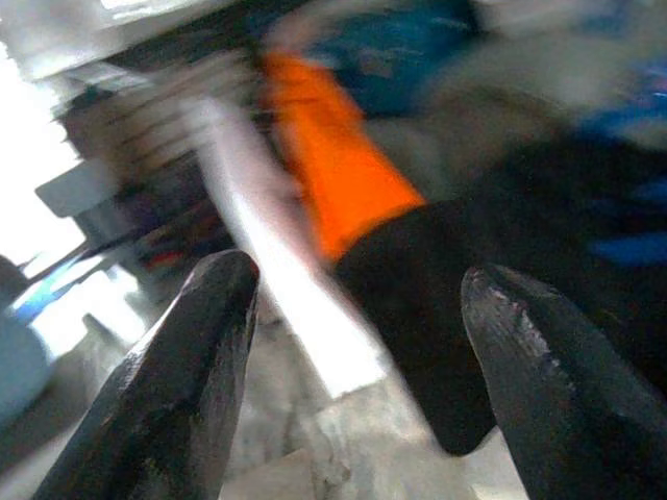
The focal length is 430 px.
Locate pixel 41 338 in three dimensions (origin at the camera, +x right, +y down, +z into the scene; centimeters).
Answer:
(-58.5, 17.1, 83.6)

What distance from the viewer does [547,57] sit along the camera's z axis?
2.840 feet

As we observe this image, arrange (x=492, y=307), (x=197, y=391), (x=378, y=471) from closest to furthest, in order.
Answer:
(x=197, y=391) < (x=492, y=307) < (x=378, y=471)

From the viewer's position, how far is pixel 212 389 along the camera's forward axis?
0.065 m

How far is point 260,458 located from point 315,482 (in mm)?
161

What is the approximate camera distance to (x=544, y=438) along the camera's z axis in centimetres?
6.8

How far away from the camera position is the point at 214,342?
0.221 feet

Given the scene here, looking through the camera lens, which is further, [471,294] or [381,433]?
[381,433]

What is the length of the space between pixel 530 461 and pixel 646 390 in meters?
0.024

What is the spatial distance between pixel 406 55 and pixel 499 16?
240 millimetres

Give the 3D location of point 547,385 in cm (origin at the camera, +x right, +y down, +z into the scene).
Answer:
(3.4, 2.1, 6.7)

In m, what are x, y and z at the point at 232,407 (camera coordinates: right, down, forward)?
(-0.019, 0.029, 0.079)

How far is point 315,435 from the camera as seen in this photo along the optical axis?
0.975 metres

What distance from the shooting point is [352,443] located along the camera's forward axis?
92.8 cm

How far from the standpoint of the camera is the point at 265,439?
1.016 metres

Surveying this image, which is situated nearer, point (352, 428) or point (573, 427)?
point (573, 427)

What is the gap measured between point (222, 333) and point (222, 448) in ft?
0.069

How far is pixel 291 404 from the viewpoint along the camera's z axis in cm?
107.4

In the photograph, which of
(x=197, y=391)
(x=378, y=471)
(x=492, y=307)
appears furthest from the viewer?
(x=378, y=471)

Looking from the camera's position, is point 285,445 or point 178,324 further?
point 285,445

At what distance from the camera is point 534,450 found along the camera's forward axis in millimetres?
71
